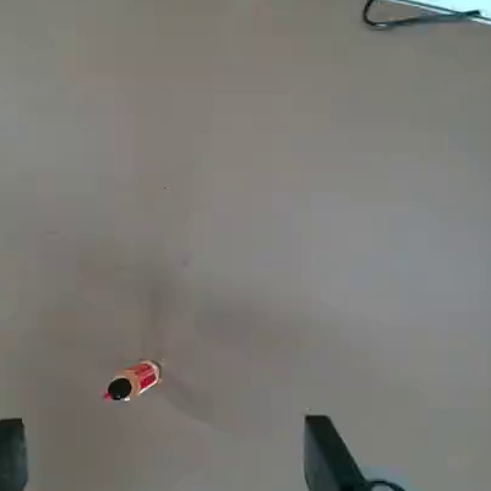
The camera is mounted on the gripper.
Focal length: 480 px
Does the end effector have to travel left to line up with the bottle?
Yep.
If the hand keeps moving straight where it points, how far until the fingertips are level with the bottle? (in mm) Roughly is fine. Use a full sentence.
The approach depth from the fingertips to the bottle is about 375mm.
